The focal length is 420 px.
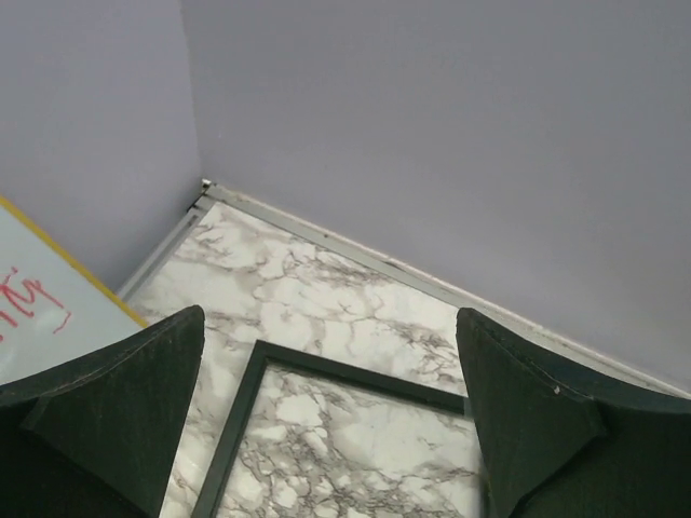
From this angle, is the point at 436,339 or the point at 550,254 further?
the point at 436,339

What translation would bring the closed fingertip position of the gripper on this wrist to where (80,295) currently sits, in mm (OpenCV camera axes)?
(-257, 12, 262)

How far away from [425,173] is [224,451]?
0.42 m

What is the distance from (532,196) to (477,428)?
45.4 centimetres

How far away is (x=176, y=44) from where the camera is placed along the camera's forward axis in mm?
524

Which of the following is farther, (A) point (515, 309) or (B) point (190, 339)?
(A) point (515, 309)

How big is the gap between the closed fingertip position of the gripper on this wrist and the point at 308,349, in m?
0.45

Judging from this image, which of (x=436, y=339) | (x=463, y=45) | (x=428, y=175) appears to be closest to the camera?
(x=463, y=45)

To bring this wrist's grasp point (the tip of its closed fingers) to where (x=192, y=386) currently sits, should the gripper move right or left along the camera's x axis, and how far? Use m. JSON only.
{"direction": "left", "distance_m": 0.045}

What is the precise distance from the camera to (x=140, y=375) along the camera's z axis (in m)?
0.10

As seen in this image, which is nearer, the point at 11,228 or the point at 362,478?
the point at 11,228

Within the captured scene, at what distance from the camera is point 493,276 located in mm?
649

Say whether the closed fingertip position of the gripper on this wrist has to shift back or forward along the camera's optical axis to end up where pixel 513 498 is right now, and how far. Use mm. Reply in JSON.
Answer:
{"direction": "back", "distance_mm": 51}

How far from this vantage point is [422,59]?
44.4 cm

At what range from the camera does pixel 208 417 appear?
1.674 feet

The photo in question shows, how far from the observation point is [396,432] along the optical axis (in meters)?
0.55

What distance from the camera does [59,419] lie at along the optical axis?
0.07 metres

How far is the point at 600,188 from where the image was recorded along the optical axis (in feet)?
1.56

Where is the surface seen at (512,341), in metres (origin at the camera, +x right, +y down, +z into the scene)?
(0.042, 0.020, 0.108)

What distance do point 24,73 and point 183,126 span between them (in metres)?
0.27

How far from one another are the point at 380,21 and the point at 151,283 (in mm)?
445

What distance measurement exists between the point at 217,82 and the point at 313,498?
54.1 centimetres

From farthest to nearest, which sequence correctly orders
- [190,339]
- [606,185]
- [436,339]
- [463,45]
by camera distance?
[436,339], [606,185], [463,45], [190,339]

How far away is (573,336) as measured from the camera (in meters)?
0.68

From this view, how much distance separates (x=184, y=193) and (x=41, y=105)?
31.8cm

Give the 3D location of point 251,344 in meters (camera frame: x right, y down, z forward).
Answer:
(-0.133, 0.109, 0.571)

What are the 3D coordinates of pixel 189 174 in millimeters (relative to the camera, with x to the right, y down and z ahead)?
(-261, -147, 688)
